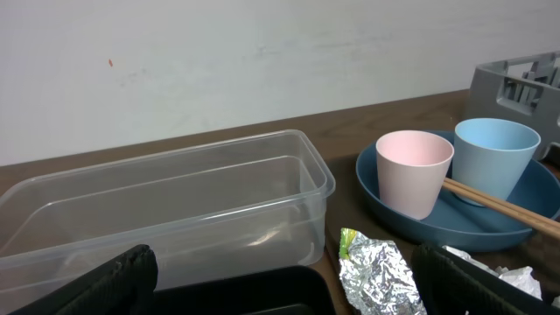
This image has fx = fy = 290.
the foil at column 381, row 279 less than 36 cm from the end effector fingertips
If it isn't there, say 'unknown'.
yes
